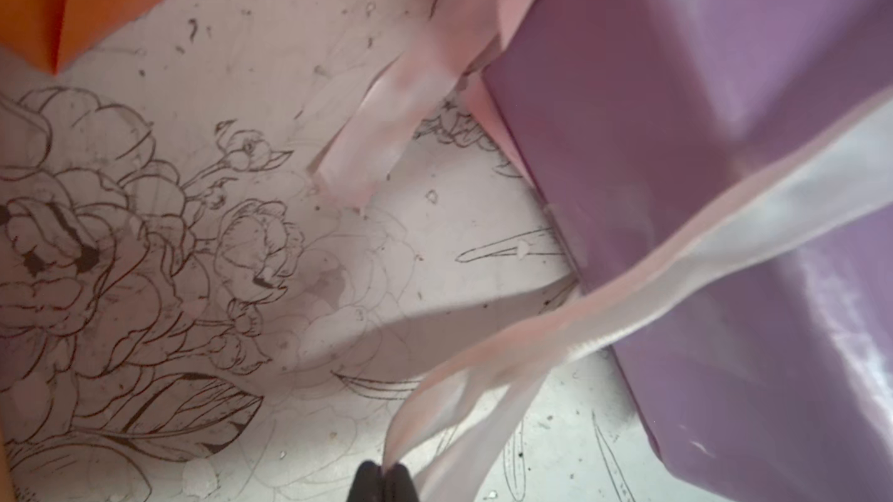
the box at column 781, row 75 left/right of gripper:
Right
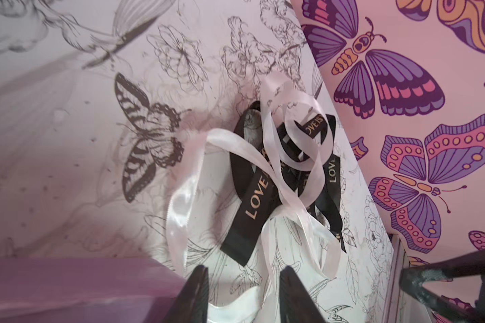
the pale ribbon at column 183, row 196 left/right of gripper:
Left
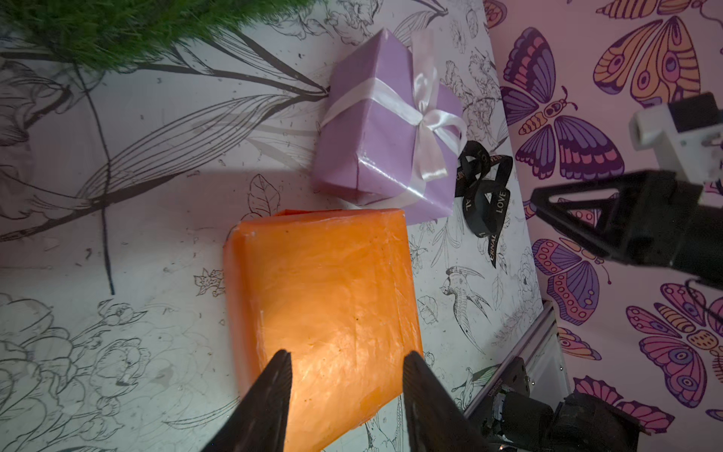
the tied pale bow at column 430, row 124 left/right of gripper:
Right
